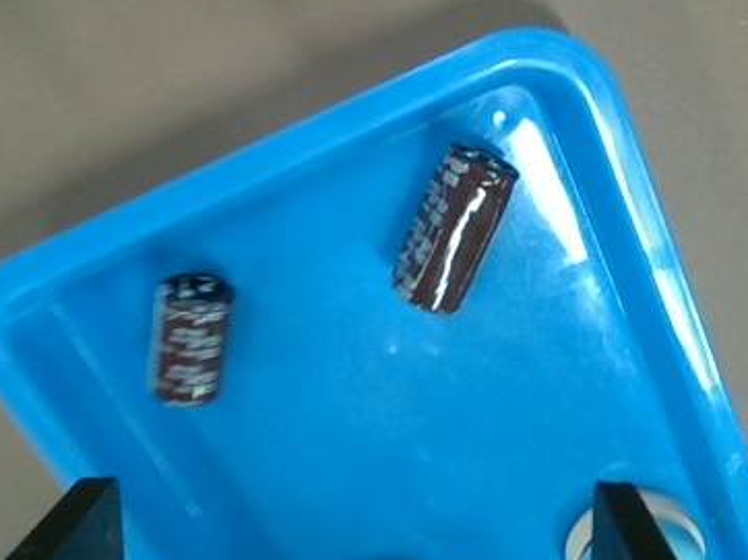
(1) How far must the arm move sideways so the gripper is aligned with the dark brown capacitor seen at (468, 197)?
a) right by 1.3 inches b) left by 1.3 inches
Solution: a) right by 1.3 inches
(2) As the gripper's camera sees it, which way, up or down, to aim at the dark brown capacitor seen at (468, 197)?
a) down b) up
Solution: b) up
(3) If the end effector travels 4.1 inches straight along where it's pointed, does it stop short of the blue tray seen at (381, 430)?
a) No b) Yes
Solution: b) Yes
(4) How far is the dark brown capacitor seen at (468, 197) beyond where the jaws currently end, along the gripper axis?
a) 5.2 inches b) 3.5 inches
Solution: a) 5.2 inches
